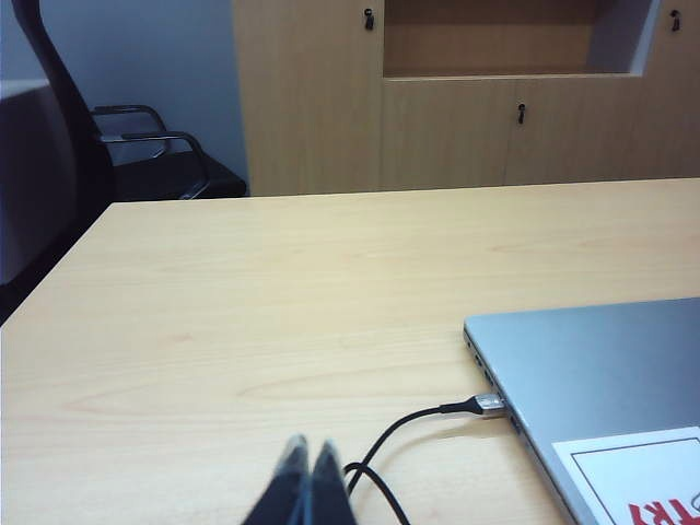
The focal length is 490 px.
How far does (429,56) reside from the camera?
2.18 metres

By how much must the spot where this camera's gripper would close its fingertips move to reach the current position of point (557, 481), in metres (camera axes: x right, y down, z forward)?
(0.111, 0.074, 0.162)

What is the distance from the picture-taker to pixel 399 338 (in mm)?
403

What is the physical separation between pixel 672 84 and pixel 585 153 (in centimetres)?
39.9

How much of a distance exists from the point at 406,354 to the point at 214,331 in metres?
0.16

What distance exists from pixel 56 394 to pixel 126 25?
2.10m

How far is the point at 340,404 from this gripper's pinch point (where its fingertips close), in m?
0.25

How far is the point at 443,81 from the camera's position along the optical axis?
1.82 metres

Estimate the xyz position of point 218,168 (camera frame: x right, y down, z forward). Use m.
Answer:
(-0.576, -0.387, 2.028)

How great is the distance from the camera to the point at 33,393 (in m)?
0.35

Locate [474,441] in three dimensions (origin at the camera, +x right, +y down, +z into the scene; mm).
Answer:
(71, 109, 307)

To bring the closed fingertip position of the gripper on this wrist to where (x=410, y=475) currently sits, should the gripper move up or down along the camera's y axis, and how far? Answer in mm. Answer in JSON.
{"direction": "down", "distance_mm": 83}

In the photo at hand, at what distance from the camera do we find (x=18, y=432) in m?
0.32

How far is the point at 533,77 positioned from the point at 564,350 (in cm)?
175.9

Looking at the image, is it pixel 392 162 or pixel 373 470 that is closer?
pixel 373 470

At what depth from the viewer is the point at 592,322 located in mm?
385

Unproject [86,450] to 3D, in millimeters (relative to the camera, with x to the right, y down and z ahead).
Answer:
(-165, 113, 303)

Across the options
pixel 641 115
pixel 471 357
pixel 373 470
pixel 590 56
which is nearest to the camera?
pixel 373 470

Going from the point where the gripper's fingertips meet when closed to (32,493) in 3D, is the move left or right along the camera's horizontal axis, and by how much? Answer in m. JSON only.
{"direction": "left", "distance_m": 0.172}

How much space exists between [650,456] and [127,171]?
2111 mm

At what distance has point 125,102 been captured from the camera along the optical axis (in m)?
2.14

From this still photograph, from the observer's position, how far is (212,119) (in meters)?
2.22

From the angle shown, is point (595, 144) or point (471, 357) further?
point (595, 144)

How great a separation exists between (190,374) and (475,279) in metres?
0.28

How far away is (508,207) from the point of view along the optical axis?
67.8 cm

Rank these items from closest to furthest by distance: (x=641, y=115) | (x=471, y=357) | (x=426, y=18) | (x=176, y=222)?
1. (x=471, y=357)
2. (x=176, y=222)
3. (x=641, y=115)
4. (x=426, y=18)

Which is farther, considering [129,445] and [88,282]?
[88,282]
